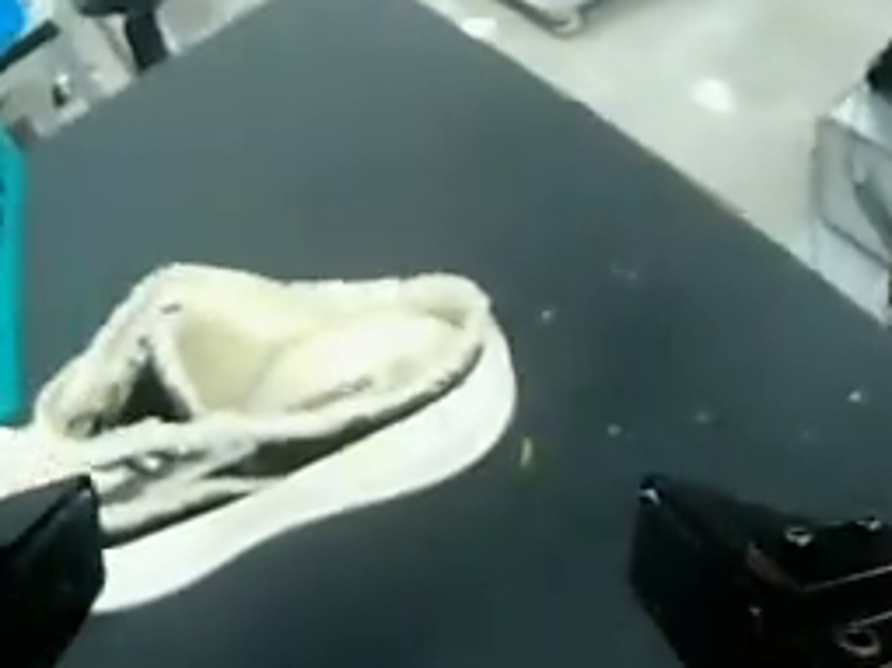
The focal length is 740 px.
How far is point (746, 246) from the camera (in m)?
0.314
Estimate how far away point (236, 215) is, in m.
0.494
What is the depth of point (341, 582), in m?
0.277
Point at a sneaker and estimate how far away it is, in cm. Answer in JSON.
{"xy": [197, 442], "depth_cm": 23.9}
